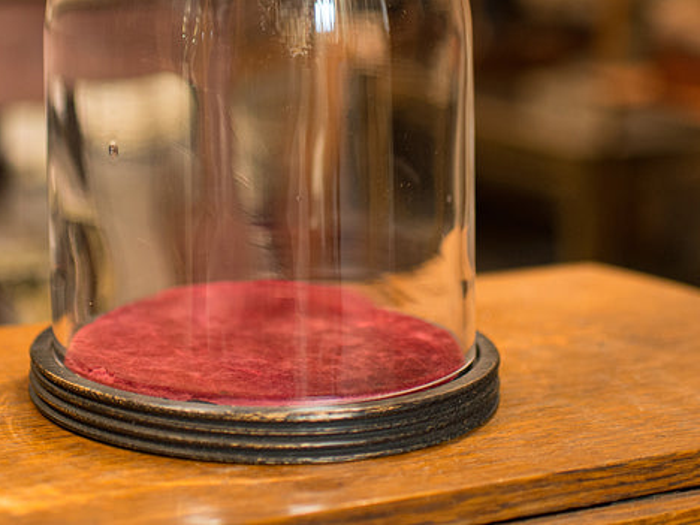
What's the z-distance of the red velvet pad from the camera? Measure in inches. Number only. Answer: 32.5
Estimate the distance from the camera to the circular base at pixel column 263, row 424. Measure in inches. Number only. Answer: 30.1
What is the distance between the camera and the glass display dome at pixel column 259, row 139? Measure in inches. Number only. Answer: 33.5
